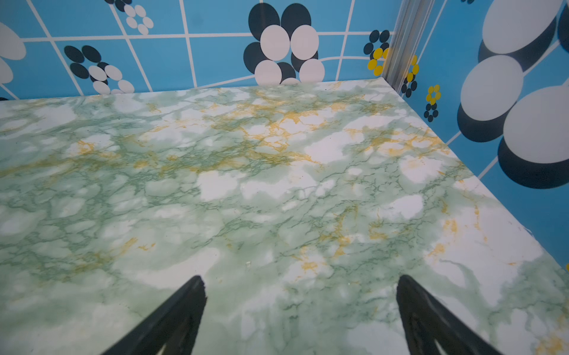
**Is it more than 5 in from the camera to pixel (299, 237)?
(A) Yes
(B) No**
A

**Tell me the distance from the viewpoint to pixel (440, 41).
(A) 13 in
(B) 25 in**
A

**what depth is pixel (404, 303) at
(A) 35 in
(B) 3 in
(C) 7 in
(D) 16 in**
B

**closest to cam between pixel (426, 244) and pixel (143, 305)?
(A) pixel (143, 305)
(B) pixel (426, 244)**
A

